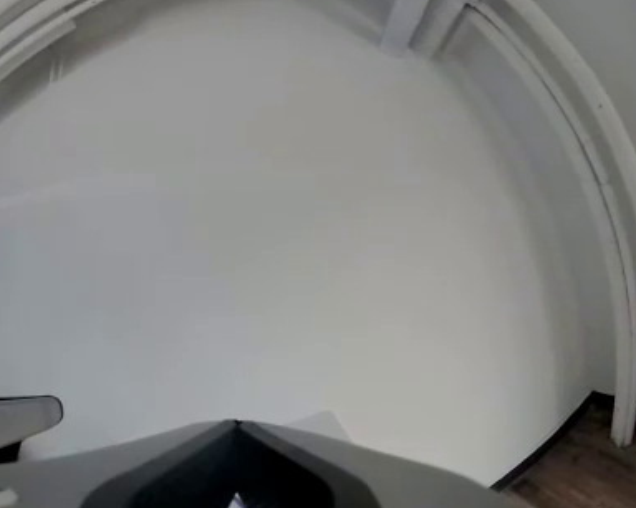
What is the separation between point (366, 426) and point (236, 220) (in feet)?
2.502

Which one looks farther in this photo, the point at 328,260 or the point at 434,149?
the point at 434,149

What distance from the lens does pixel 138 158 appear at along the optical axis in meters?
0.736

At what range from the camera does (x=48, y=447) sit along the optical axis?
0.380 metres

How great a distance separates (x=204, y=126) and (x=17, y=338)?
1.108 meters

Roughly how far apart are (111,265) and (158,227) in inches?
8.13

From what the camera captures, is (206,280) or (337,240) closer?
(206,280)

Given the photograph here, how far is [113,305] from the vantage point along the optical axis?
598 millimetres

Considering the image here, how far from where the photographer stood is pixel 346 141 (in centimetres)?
90.5

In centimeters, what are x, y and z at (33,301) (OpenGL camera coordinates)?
(-101.4, -13.1, -51.6)

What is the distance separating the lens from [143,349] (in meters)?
0.589

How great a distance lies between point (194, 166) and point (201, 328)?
0.546m

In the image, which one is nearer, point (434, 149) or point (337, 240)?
point (337, 240)

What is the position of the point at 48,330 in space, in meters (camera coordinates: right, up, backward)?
(-0.921, -0.235, -0.510)

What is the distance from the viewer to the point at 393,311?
787 mm

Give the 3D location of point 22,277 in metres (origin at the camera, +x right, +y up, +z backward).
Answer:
(-1.101, -0.031, -0.522)

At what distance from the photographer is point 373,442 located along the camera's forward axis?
67.8 centimetres

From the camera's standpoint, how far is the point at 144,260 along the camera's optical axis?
65.7 cm

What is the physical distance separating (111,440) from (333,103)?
1.465m

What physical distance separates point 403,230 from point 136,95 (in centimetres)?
116.6

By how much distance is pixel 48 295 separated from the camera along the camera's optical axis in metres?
0.541
